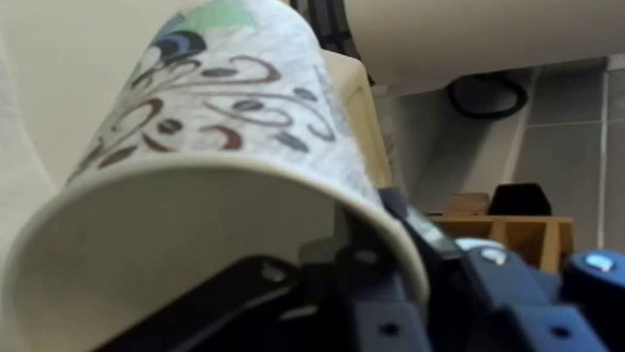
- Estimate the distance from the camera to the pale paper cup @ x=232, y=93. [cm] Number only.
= 14.0
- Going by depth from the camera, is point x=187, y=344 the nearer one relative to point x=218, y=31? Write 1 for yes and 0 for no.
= 1
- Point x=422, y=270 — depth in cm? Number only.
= 13.1
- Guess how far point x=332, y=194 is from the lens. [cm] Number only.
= 12.2
